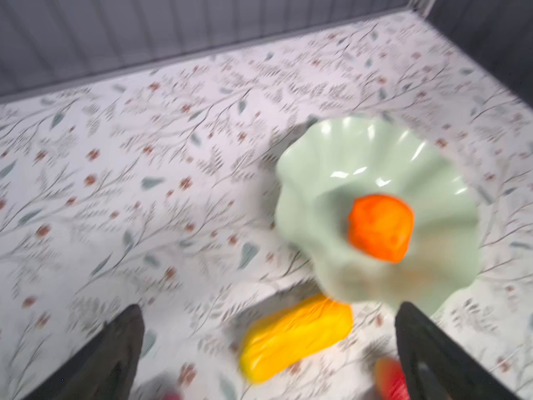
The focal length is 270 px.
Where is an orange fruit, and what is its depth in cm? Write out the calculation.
Position in the image: (382, 218)
Opposite edges: (372, 255), (387, 195)
Size in the image = sqrt((387 - 372)^2 + (255 - 195)^2) = 62 px
Real size: about 6.2 cm
Depth = focal length * real size / size in the image = 270 * 6.2 / 62 = 27.0 cm
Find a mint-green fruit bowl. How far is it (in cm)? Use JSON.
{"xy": [353, 157], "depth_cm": 36.7}
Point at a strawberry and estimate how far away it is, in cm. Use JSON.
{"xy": [387, 374], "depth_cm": 24.2}
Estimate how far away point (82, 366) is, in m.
0.066
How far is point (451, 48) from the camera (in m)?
0.558
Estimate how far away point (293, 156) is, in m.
0.321
